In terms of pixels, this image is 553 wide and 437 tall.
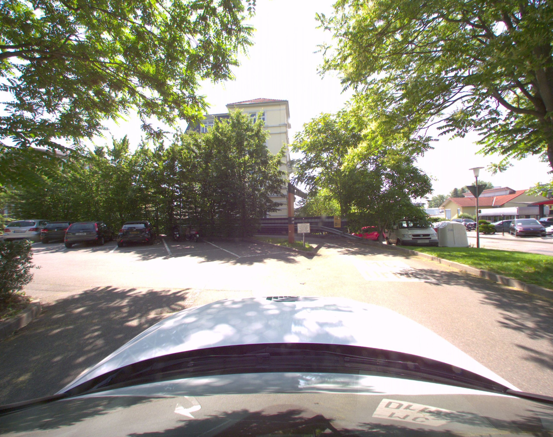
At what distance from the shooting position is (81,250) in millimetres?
11225

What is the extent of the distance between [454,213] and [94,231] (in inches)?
2505

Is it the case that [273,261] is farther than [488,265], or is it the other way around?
[273,261]

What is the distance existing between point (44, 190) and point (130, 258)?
19.4 feet

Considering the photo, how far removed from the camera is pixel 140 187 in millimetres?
14760

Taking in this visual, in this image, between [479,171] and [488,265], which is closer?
[488,265]

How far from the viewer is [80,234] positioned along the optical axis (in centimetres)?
1194

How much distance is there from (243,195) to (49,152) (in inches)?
374

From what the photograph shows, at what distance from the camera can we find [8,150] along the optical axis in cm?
295

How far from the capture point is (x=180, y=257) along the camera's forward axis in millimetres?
8680

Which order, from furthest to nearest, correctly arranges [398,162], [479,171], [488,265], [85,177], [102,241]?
1. [102,241]
2. [479,171]
3. [398,162]
4. [488,265]
5. [85,177]

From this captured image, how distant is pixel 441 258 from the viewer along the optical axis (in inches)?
266

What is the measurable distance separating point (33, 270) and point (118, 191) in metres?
13.8

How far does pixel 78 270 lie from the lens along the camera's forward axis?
270 inches

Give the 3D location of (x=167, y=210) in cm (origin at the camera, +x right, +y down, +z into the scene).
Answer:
(-849, -47, 1561)

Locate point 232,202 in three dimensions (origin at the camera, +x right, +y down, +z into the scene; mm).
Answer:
(-3445, -1044, 14814)

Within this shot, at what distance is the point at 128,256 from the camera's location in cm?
915

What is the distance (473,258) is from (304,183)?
39.1 feet

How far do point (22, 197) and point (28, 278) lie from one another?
824 inches

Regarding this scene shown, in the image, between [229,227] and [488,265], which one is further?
[229,227]

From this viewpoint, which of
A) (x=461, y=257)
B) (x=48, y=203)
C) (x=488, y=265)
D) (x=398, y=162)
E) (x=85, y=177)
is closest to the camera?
(x=85, y=177)

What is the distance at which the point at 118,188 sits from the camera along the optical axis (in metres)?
15.3

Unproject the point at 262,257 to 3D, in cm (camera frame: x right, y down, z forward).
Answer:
(-73, 164, 864)
